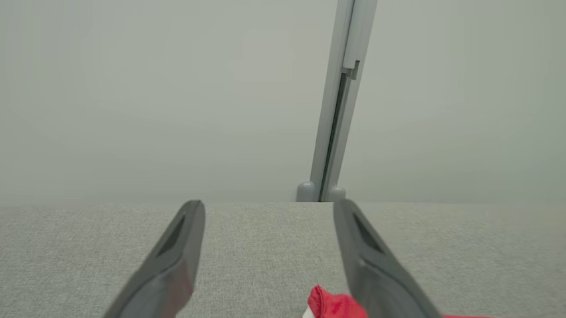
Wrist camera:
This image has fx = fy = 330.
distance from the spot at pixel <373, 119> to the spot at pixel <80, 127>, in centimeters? 58.0 cm
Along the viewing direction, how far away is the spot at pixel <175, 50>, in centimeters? 59.1 cm
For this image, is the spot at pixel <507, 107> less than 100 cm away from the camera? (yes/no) yes
